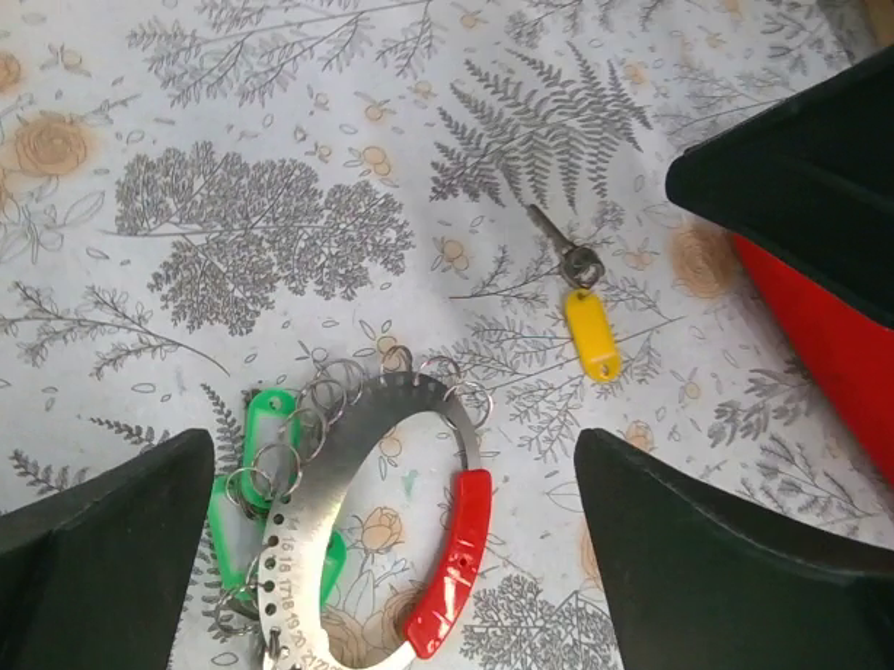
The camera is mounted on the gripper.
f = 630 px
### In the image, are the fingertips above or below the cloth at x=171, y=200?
In the image, the fingertips are below the cloth at x=171, y=200.

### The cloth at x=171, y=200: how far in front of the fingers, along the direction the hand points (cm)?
The cloth at x=171, y=200 lies ahead of the gripper tips, along the gripper axis, by 14.3 cm.

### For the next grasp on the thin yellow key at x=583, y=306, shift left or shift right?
The lateral correction needed for the thin yellow key at x=583, y=306 is to the right.

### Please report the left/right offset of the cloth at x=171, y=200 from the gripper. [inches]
The sideways correction needed to align the end effector with the cloth at x=171, y=200 is 4.0 in left.

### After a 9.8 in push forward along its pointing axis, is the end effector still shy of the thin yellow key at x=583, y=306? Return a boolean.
false

